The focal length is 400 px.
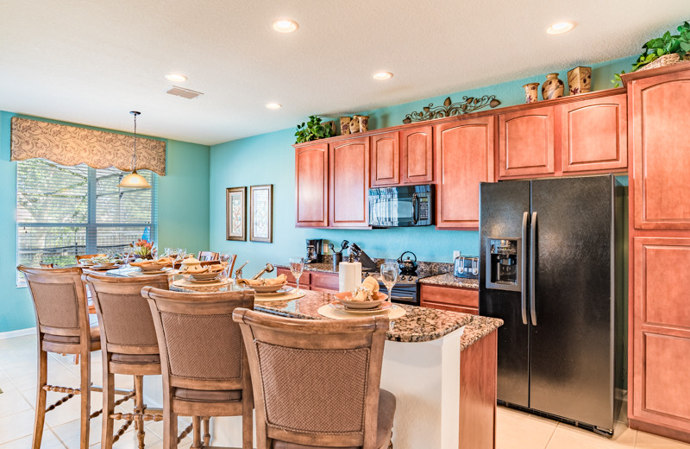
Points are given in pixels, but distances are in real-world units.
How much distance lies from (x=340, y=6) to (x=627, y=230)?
8.79ft

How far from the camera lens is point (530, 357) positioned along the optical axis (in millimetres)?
2818

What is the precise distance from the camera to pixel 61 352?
212cm

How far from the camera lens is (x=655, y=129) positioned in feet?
8.14

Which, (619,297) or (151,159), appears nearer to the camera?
(619,297)

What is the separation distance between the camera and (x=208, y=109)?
174 inches

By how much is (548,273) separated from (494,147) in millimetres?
1142

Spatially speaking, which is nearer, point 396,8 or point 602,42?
point 396,8

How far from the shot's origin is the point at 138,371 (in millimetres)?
1732

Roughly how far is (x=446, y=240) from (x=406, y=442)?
8.84ft

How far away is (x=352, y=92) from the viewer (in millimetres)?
3893

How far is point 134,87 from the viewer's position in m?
3.71

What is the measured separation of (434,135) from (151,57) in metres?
2.42

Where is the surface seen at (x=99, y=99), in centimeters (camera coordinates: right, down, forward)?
(-250, -127, 406)

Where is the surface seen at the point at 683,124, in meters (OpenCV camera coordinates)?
(2.03, -0.60, 2.38)

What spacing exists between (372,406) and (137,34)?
2.80 metres

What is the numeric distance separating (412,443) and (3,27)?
340 cm

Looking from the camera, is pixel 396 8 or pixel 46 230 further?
pixel 46 230

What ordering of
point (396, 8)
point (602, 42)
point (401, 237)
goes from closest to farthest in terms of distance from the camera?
point (396, 8), point (602, 42), point (401, 237)

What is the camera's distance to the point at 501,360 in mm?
2949

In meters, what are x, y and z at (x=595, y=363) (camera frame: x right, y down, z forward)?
(1.63, 0.90, 2.59)

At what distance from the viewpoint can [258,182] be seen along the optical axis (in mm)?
5770

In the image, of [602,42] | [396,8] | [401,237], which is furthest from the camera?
[401,237]
